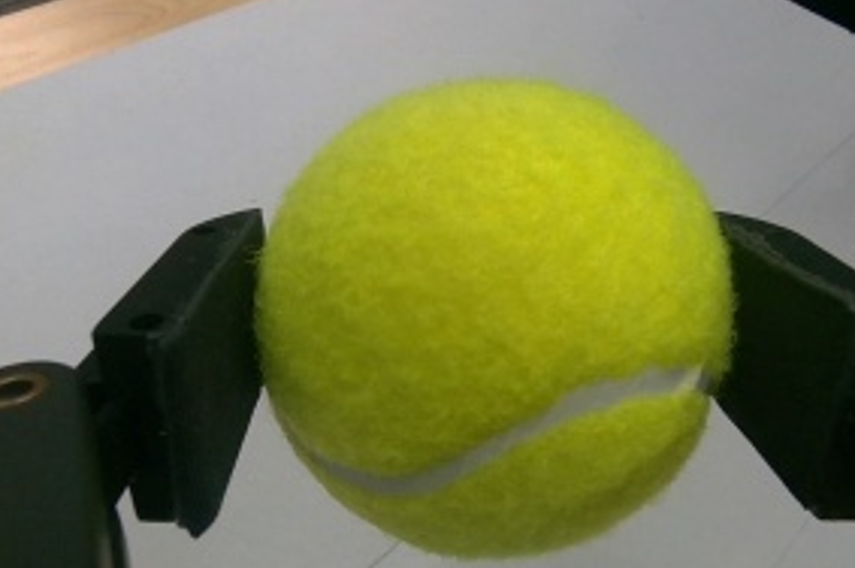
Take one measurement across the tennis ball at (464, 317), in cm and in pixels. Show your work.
Real size: about 6.5 cm
Endpoints: (258, 317), (729, 317)
Size in the image = 729 - 258 = 471 px
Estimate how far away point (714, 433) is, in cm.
25.2
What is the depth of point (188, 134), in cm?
32.0
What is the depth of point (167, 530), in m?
0.208
